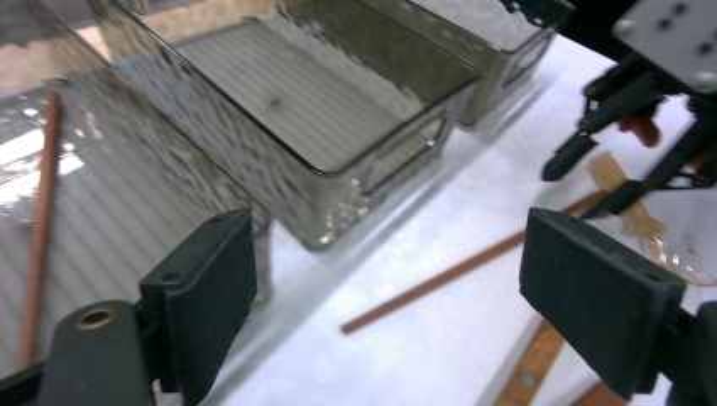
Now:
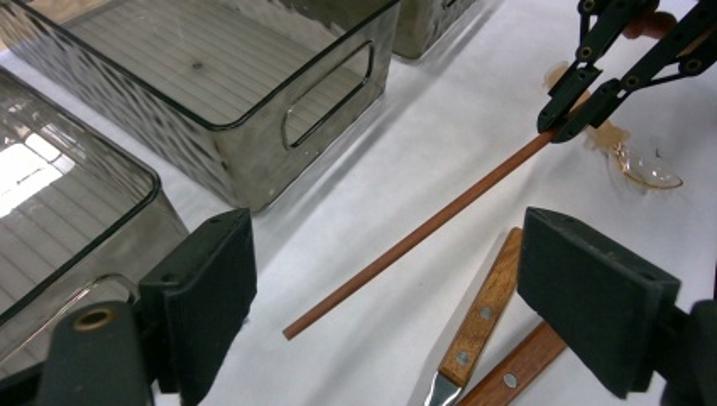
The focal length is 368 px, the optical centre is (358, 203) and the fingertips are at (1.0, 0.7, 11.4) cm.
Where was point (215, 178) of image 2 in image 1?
[294, 214]
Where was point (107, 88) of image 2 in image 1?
[209, 115]
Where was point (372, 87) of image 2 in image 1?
[435, 149]
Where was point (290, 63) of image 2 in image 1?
[357, 113]
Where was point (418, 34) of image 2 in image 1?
[478, 106]
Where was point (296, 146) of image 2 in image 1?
[369, 194]
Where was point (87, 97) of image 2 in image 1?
[179, 117]
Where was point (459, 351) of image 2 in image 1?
out of view
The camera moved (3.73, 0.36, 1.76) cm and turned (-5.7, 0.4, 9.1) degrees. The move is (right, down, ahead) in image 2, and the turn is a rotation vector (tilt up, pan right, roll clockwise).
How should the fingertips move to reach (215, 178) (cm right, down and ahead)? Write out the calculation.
Same point in image 1: (294, 214)
Lens distortion: small
Without the rotation = (294, 214) rotated by (5.7, -0.4, -9.1) degrees = (291, 188)
Disparity in x = 291 - 215 = 76 px
Pixels from centre = 291 - 358 = -67 px
Depth = (focal length * move right - pixels from centre * move ahead) / disparity = (368 * 3.73 - (-67) * 1.76) / 76 = (1372.64 - (-117.92)) / 76 = 1490.56 / 76 = 19.6 cm
Right of the camera = (x - centre x) * depth / focal length = (215 - 358) * 19.6 / 368 = -7.6 cm
Down from the camera = (y - centre y) * depth / focal length = (178 - 203) * 19.6 / 368 = -1.3 cm
From the fingertips = (right, down, depth) - fingertips = (-7.6, -1.3, 19.6) - (1.0, 0.7, 11.4) = (-8.6, -2.0, 8.2) cm
Between the fingers? no
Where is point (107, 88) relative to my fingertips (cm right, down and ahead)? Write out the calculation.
Same point in image 1: (209, 115)
Lens distortion: small
Without the rotation = (209, 115) rotated by (5.7, -0.4, -9.1) degrees = (187, 101)
Disparity in x = 187 - 107 = 80 px
Pixels from centre = 187 - 358 = -171 px
Depth = (focal length * move right - pixels from centre * move ahead) / disparity = (368 * 3.73 - (-171) * 1.76) / 80 = (1372.64 - (-300.96)) / 80 = 1673.6 / 80 = 20.9 cm
Right of the camera ≈ -14.4 cm
Down from the camera ≈ -6.6 cm
From the fingertips = (right, down, depth) - fingertips = (-14.4, -6.6, 20.9) - (1.0, 0.7, 11.4) = (-15.4, -7.3, 9.5) cm
Between the fingers? no
